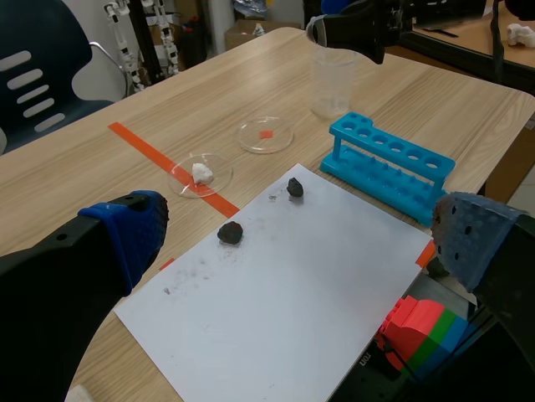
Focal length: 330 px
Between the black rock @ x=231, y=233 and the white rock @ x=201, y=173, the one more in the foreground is the black rock.
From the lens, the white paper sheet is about 12.9 inches away.
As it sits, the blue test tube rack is 3.0 inches tall.
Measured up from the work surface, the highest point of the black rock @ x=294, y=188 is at 0.7 inches.
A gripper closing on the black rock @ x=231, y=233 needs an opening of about 1.0 inches.
